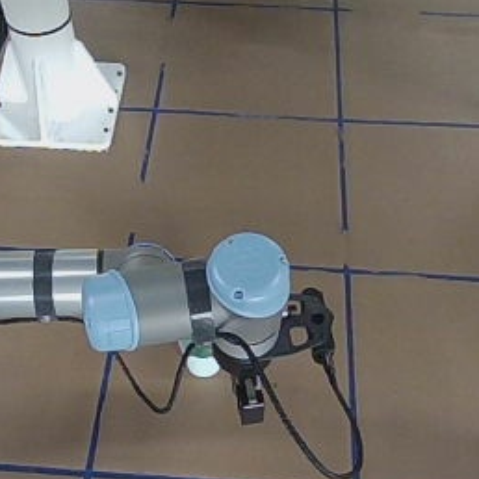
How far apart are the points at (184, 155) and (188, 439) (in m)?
0.61
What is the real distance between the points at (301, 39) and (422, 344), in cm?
84.4
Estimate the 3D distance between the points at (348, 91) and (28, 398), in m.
0.95
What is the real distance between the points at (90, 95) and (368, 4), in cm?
76.5
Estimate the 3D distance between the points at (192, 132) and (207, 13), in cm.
42.6
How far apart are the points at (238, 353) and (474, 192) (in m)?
0.83
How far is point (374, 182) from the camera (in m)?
1.36
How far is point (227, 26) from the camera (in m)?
1.66
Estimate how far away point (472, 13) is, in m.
1.69
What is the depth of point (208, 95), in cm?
151.3
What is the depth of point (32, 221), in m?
1.30
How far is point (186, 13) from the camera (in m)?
1.69
